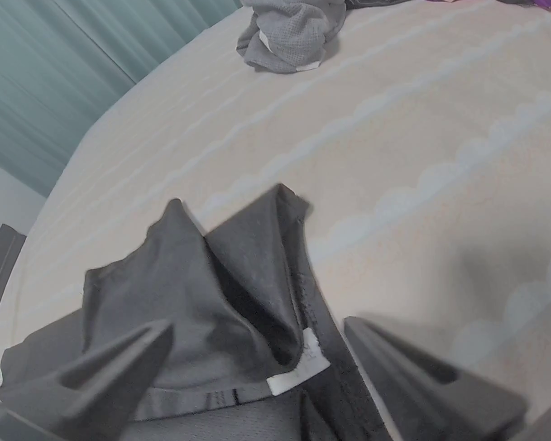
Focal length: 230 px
How far does the camera sit from point 230,264 (inches)? Leave out the unit. 5.6
In this picture, how far from the camera is point 315,377 (inches)? Leave out the unit. 3.8
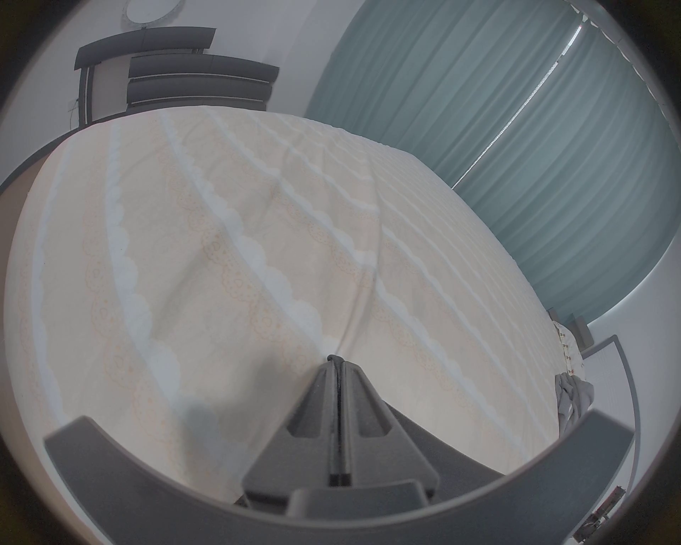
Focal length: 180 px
How far does the camera sit from point 303,258 (inches)? Leave out the unit. 5.3
In this picture, how far from the camera is point 462,384 (inches)? Leave out the unit. 5.4
